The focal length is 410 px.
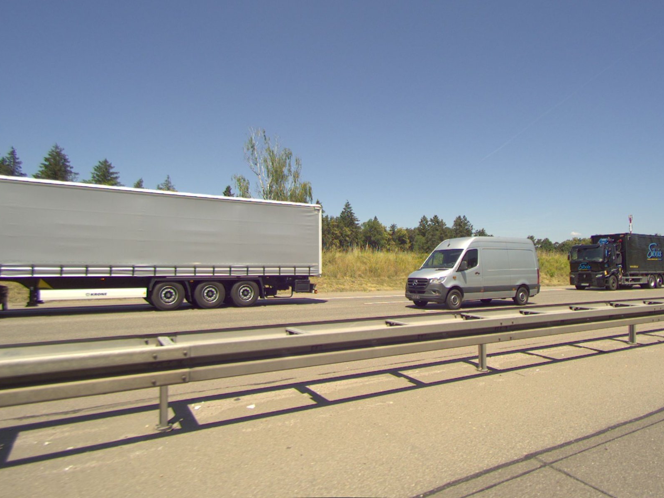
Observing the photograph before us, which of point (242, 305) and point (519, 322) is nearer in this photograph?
point (519, 322)

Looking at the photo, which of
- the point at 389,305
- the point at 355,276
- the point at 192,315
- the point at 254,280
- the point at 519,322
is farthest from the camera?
the point at 355,276

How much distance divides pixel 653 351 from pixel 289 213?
1251cm

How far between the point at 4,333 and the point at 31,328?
2.08 feet

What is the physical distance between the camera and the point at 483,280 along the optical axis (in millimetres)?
14979

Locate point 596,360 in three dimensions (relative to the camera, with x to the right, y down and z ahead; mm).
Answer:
(3848, 1563, 5846)

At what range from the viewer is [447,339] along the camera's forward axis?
184 inches

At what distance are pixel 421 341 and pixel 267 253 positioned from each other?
1201cm

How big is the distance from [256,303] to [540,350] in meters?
11.1

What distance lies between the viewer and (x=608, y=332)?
811 centimetres

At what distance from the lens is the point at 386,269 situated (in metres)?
30.5

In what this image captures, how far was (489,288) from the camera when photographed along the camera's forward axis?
50.1 ft

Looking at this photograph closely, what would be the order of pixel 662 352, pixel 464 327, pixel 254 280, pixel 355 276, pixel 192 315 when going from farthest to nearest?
pixel 355 276 > pixel 254 280 > pixel 192 315 > pixel 662 352 > pixel 464 327

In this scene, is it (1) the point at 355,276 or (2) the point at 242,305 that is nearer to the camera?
(2) the point at 242,305

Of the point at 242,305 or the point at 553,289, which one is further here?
the point at 553,289

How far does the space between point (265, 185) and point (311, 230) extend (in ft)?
106

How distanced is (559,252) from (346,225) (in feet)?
30.4

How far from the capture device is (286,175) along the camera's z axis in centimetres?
4582

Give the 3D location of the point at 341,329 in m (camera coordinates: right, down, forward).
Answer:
(0.09, 0.77, 4.02)

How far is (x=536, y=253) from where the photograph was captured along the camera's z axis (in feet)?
54.7

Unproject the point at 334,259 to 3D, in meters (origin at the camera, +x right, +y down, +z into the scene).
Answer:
(0.09, 0.46, 17.46)

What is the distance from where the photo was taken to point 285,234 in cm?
1644

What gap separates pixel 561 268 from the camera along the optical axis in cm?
1735
